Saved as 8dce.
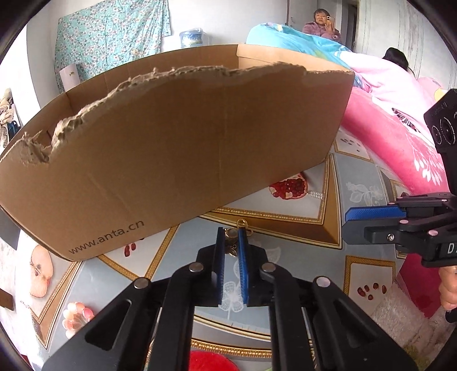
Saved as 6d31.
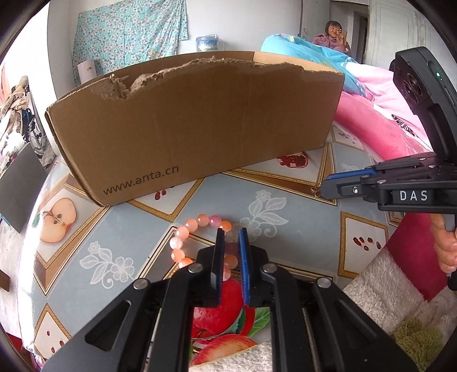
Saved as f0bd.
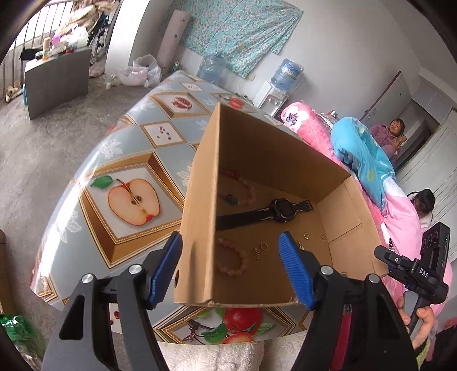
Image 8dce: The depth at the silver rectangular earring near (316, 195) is 6 inches.
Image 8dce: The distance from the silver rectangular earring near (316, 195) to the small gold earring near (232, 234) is 4 inches.
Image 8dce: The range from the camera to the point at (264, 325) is 3 inches.
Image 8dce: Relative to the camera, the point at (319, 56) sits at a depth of 13 inches.
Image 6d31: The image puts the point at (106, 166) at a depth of 5 inches.
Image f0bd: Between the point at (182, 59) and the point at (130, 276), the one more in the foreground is the point at (130, 276).
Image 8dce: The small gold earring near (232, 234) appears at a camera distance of 5 inches.
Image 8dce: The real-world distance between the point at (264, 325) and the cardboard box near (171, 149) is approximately 5 inches.
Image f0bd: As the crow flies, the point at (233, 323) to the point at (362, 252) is 10 inches.
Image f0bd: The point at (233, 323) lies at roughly 6 inches from the camera.
